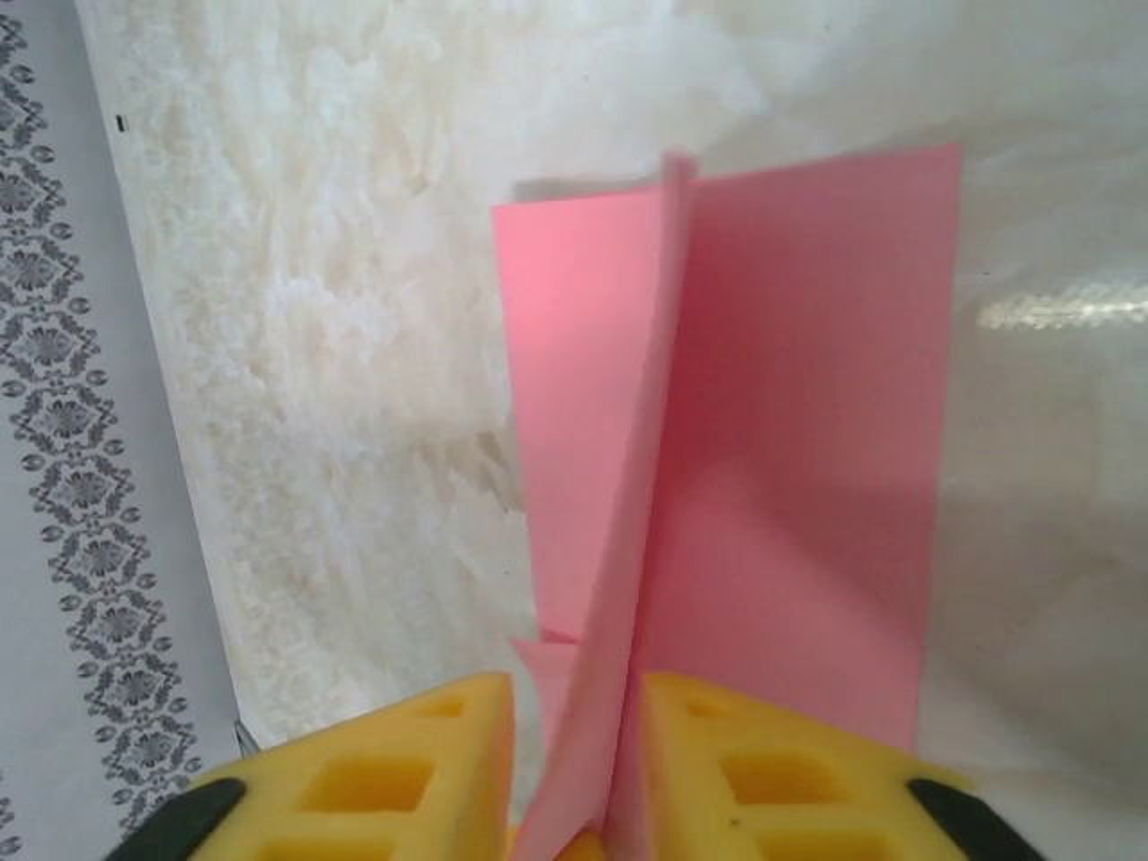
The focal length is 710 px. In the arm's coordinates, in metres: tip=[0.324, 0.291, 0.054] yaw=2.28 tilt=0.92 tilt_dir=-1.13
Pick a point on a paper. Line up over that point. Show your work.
Paper: pixel (788, 449)
Where the gripper would land: (772, 610)
Error right in the picture ≈ 0.002 m
Error up in the picture ≈ 0.029 m
Picture right, in the arm's axes = (cos(yaw), sin(yaw)) = (cos(2.28), sin(2.28)) = (-0.651, 0.759)
Picture up, in the arm's axes = (-sin(yaw), cos(yaw)) = (-0.759, -0.651)
Move = error right × picture right + error up × picture up = 0.002 × (-0.651, 0.759) + 0.029 × (-0.759, -0.651) = (-0.023, -0.017) m
New position = tip + move = (0.324, 0.291) + (-0.023, -0.017) = (0.301, 0.274) m
Distance to move = √((-0.023)² + (-0.017)²) = 0.029 m
Lined up already (within 0.02 m)? 0.029 ≥ 0.02, so no
